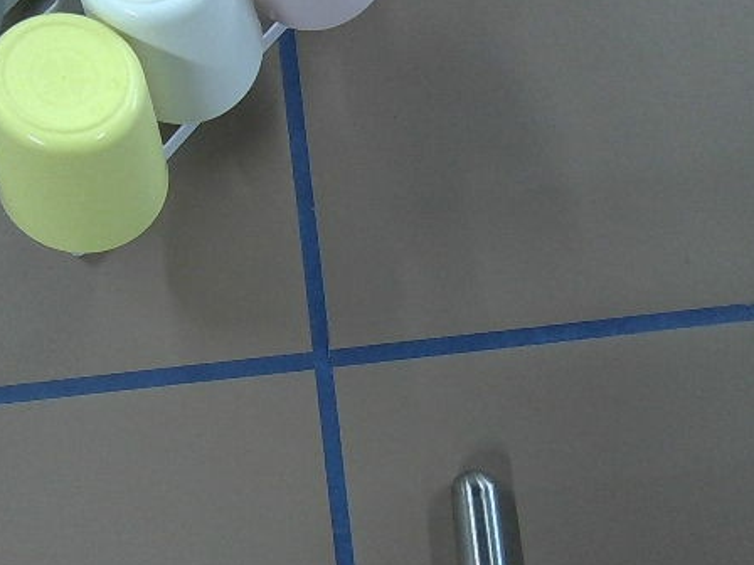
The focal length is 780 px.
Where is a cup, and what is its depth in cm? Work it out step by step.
Position in the image: (79, 163)
Endpoints: (49, 15), (97, 251)
Size in the image = √((97 - 49)² + (251 - 15)²) = 241 px
Real size ≈ 9.8 cm
Depth = focal length · real size / size in the image = 780 · 9.8 / 241 = 31.7 cm
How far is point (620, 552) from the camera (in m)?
0.42
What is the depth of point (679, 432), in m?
0.42
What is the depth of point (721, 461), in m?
0.42
